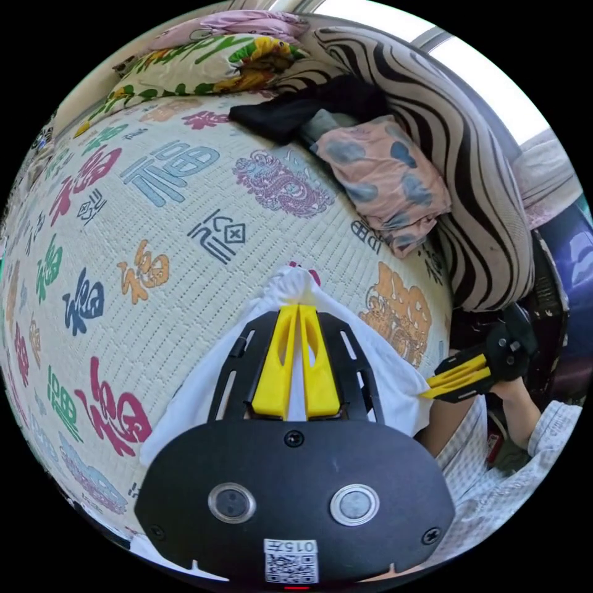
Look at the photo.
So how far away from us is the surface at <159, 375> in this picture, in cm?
11.9 centimeters, roughly.
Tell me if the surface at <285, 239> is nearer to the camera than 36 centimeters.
Yes.
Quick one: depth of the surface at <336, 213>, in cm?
It's about 22.8 centimeters away.
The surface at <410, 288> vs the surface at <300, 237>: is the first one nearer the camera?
No.
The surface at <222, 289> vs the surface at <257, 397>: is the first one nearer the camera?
No.
